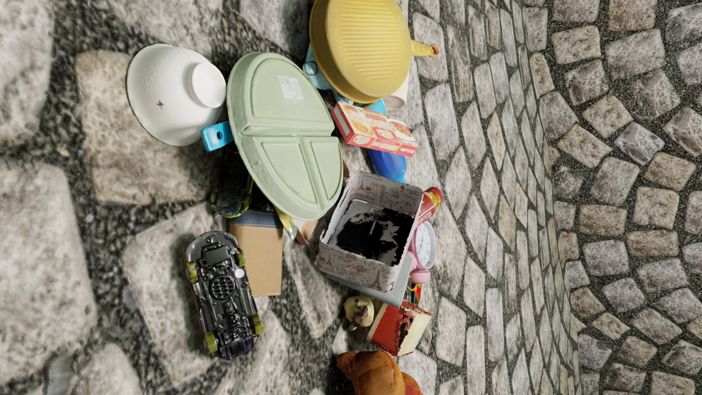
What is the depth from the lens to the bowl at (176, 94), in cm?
56.9
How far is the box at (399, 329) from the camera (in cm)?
89.4
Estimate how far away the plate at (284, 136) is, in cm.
65.3
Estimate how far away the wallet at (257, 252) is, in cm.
66.4
